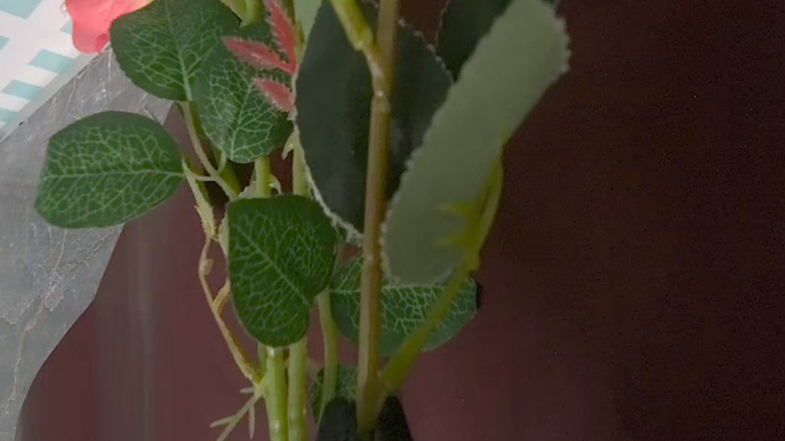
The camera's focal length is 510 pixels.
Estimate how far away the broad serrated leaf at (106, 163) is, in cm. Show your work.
True size ≈ 2.9 cm
Edges: (103, 112), (111, 225)
Size in pixels = √((111 - 103)² + (225 - 112)²) = 113 px
Distance = focal length × true size / size in pixels = 510 × 2.9 / 113 = 13.1 cm
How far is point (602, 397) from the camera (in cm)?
10.6
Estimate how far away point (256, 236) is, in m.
0.109
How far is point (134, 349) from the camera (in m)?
0.231
